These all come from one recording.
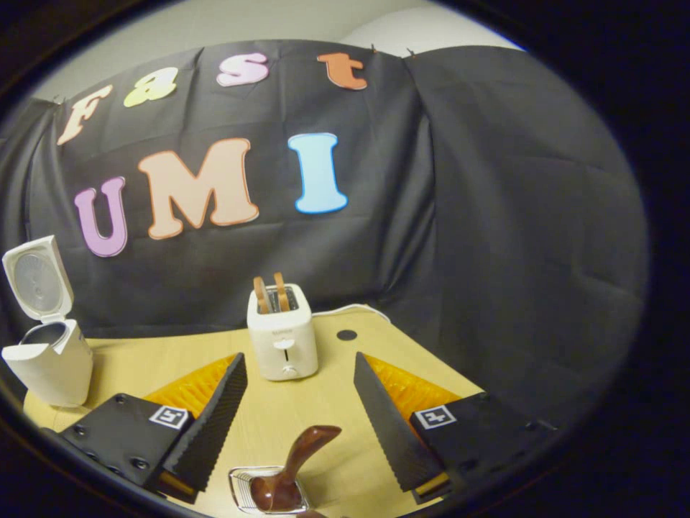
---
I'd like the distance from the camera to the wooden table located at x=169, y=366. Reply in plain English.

I'd estimate 39.1 cm.

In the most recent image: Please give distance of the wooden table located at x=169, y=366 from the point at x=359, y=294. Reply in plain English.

They're about 65.7 cm apart.

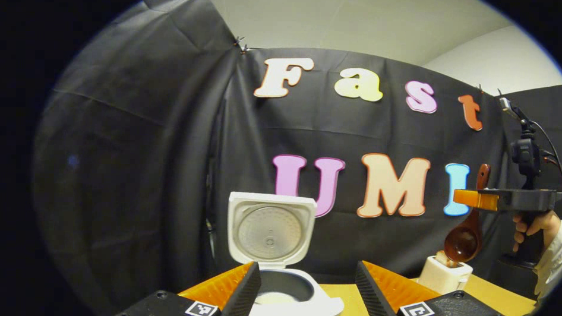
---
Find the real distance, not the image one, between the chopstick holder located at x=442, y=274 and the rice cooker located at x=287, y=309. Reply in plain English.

~69.2 cm

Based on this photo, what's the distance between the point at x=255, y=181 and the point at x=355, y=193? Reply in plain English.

Approximately 45.0 cm.

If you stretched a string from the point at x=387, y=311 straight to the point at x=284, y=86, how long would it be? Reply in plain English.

Roughly 102.8 cm.

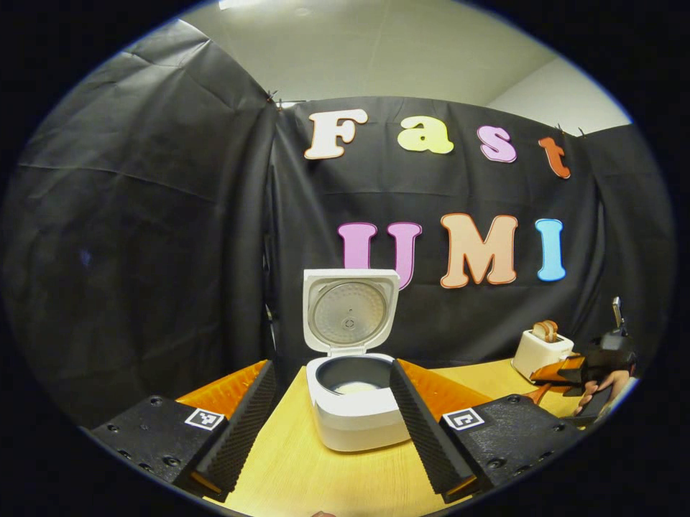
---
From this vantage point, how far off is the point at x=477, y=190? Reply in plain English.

Roughly 80.6 cm.

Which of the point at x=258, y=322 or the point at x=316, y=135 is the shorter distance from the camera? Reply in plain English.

I'd say the point at x=258, y=322.

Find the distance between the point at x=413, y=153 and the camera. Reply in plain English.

I'd estimate 84.9 cm.

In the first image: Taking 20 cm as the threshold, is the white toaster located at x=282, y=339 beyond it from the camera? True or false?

True.

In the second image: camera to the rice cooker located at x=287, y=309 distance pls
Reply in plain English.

It's 27.2 cm away.

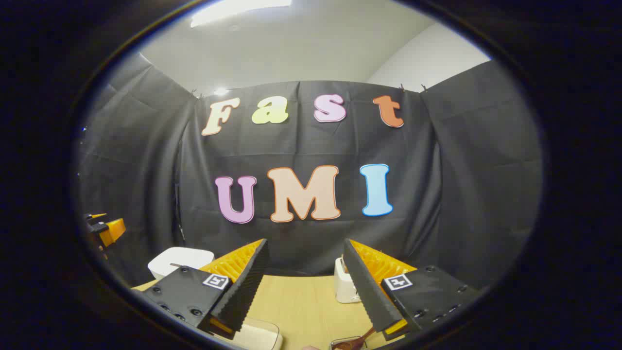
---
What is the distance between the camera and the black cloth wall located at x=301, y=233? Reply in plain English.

Estimated at 77.6 cm.

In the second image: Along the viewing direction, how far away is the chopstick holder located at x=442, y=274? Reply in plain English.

The camera is 41.3 cm from the chopstick holder located at x=442, y=274.

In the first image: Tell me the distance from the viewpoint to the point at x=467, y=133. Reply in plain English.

Somewhere near 66.6 cm.

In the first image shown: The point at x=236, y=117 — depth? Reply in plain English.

The point at x=236, y=117 sits about 56.5 cm away.

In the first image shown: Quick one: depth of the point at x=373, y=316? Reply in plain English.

Estimated at 69.0 cm.

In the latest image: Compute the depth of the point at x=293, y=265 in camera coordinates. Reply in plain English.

That's 75.5 cm.

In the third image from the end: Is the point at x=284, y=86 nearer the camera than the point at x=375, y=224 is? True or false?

False.

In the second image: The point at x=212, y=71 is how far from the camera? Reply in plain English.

82.6 cm.

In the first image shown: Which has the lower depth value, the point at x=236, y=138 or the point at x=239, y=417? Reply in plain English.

Should be the point at x=239, y=417.

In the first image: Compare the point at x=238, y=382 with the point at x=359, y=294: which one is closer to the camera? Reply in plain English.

That would be the point at x=238, y=382.

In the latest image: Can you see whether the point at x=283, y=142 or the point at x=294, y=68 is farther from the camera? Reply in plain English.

Farther: the point at x=294, y=68

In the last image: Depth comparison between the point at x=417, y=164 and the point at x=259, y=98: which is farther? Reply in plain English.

The point at x=259, y=98 is farther.

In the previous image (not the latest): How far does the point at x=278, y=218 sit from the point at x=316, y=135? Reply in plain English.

About 48.5 cm.

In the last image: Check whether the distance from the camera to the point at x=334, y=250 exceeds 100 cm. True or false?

False.

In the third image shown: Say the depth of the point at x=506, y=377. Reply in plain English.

The point at x=506, y=377 sits about 56.4 cm away.

